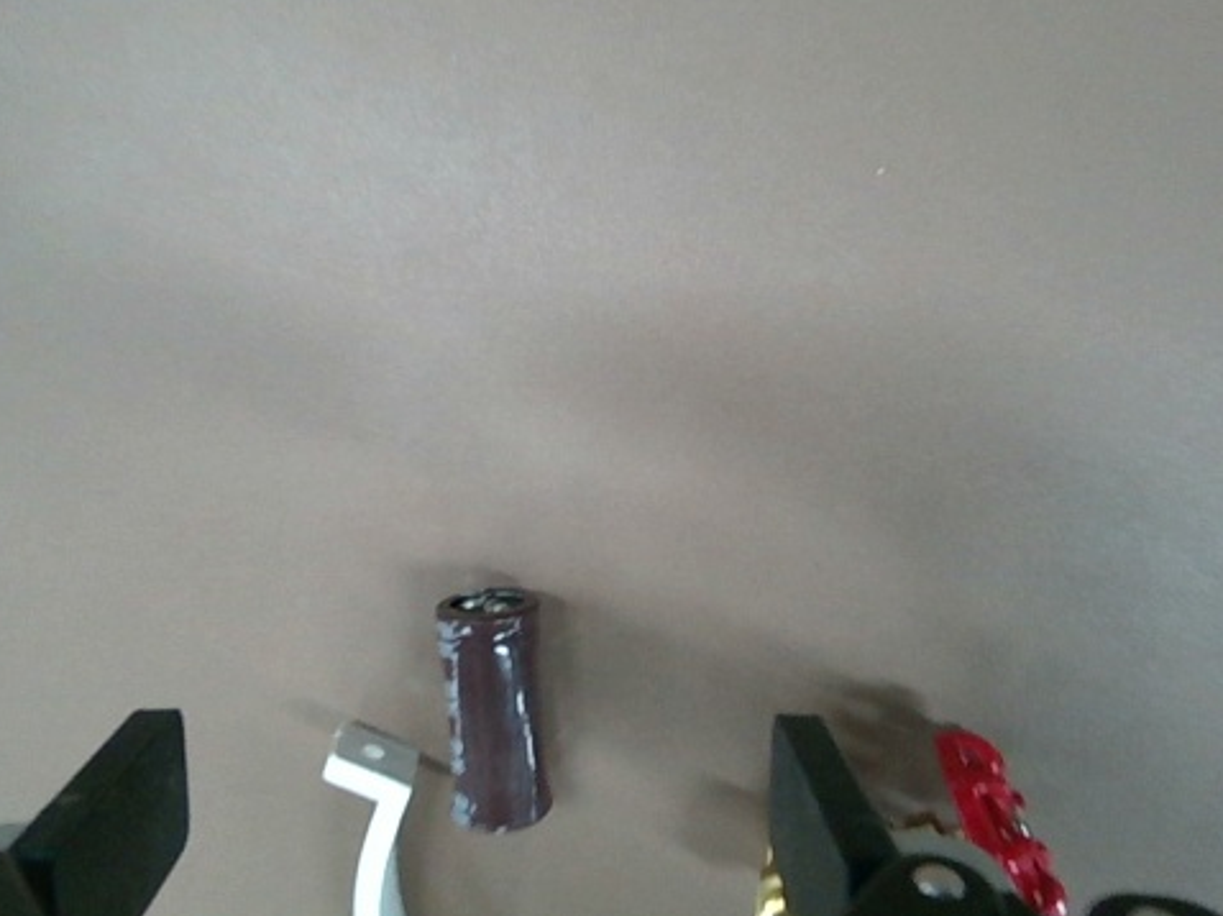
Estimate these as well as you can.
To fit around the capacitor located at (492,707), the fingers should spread 2.7 cm.
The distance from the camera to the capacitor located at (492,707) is 27.0 cm.
